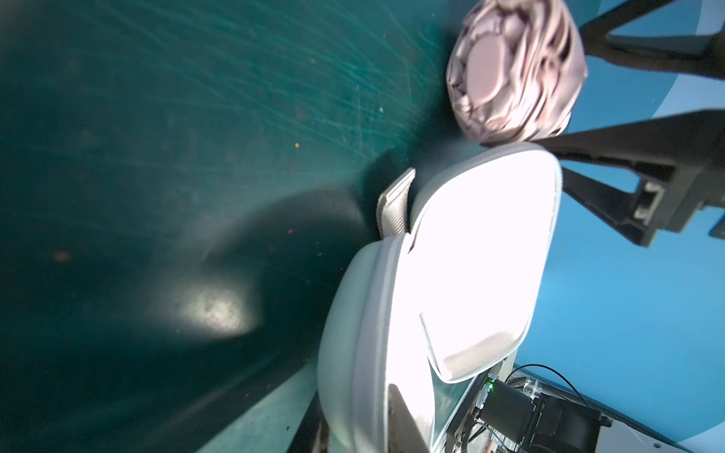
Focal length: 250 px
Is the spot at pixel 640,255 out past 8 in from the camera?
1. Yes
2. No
1. Yes
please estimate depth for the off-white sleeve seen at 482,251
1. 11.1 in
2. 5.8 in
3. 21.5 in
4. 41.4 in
2. 5.8 in
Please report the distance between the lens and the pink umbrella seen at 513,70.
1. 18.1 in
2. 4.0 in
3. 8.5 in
2. 4.0 in
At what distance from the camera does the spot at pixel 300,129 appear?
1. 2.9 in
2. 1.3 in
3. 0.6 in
1. 2.9 in
